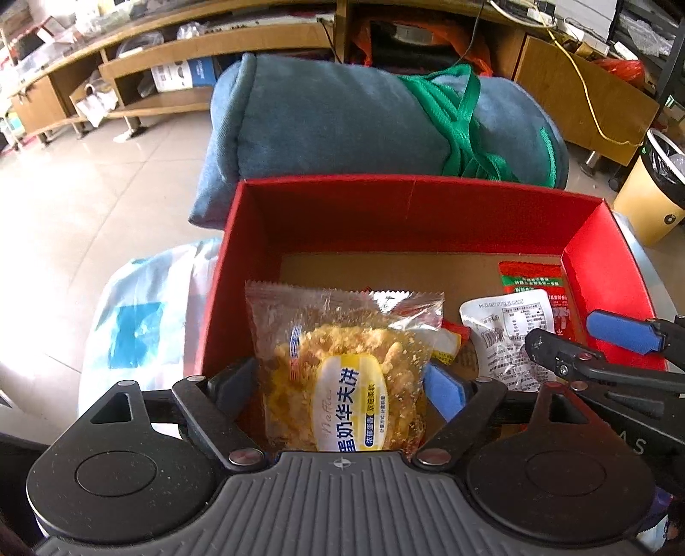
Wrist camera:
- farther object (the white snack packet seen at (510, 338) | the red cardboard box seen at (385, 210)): red cardboard box
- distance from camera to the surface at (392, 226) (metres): 0.23
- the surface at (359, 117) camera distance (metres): 0.22
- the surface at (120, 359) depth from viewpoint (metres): 0.21
